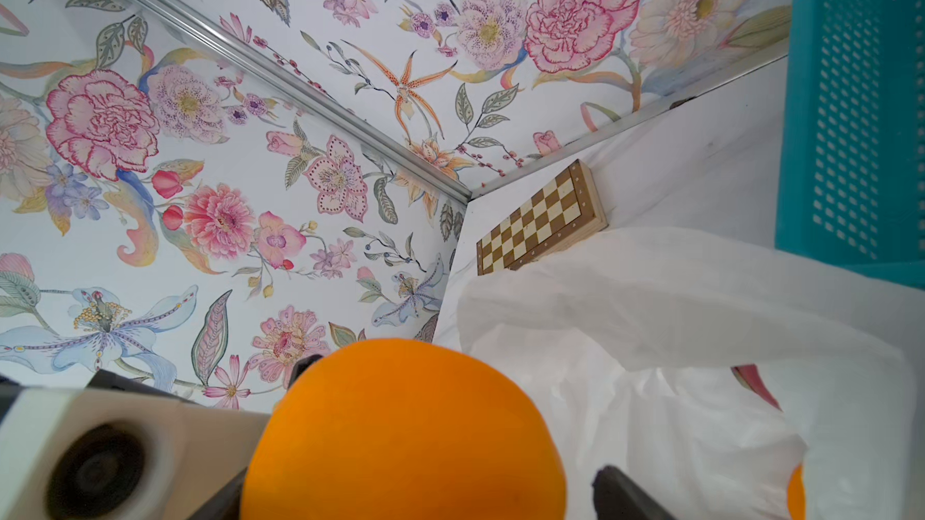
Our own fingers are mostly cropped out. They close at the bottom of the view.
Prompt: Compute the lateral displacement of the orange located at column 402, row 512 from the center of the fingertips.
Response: 0.4 centimeters to the left

